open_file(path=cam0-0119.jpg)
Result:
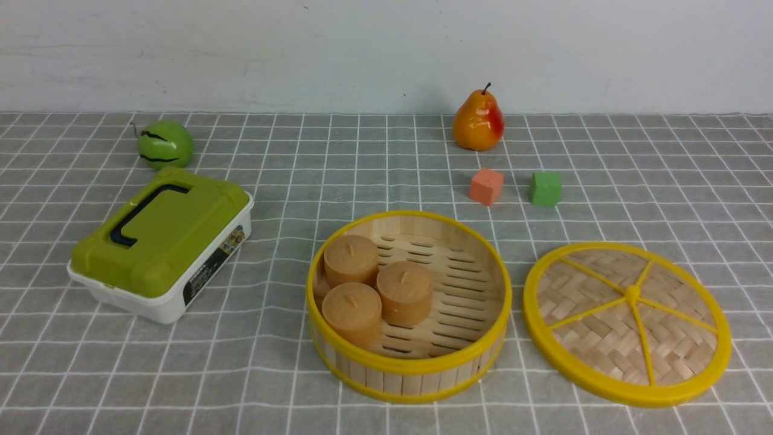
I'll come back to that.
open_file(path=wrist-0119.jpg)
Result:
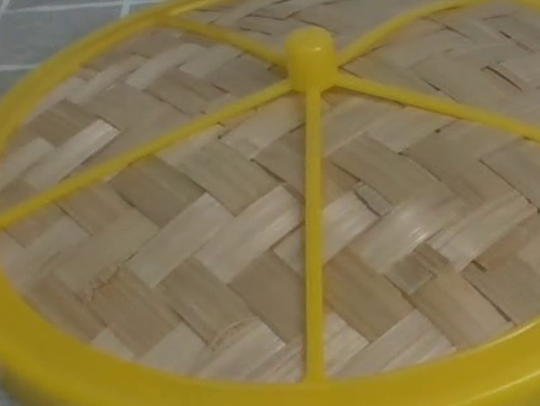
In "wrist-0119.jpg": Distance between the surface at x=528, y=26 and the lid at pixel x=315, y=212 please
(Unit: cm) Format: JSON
{"result_cm": 11.1}
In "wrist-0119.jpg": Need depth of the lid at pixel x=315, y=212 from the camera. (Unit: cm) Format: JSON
{"result_cm": 32.0}
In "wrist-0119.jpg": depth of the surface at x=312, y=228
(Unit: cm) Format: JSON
{"result_cm": 31.5}
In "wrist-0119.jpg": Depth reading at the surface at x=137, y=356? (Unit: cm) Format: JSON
{"result_cm": 29.2}
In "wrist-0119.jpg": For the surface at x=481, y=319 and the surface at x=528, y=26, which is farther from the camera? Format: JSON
{"result": "surface at x=528, y=26"}
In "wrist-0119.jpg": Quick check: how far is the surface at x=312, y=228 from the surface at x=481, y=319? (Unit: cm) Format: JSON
{"result_cm": 5.6}
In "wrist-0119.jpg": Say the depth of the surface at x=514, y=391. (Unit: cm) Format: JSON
{"result_cm": 26.9}
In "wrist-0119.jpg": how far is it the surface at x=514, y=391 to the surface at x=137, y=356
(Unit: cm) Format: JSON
{"result_cm": 9.3}
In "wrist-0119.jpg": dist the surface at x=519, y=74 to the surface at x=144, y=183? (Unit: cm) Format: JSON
{"result_cm": 11.9}
